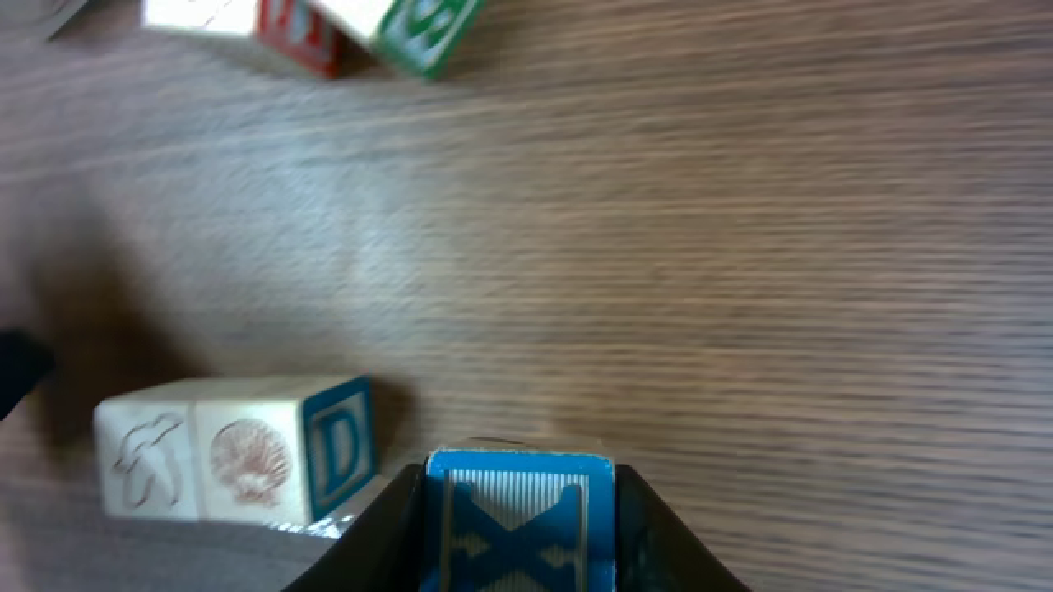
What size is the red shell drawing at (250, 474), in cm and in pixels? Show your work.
Physical size ≈ 2.0 cm
Edges: (250, 420), (250, 504)
Size in pixels = 504 - 420 = 84 px
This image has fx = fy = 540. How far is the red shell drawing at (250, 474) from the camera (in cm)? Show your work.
Distance = focal length · physical size / size in pixels = 540 · 2.0 / 84 = 12.9 cm
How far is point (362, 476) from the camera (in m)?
0.140
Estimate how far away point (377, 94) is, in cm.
14.1
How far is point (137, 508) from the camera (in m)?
0.132
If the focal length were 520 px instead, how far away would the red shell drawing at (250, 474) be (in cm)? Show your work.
Distance = focal length · physical size / size in pixels = 520 · 2.0 / 84 = 12.4 cm
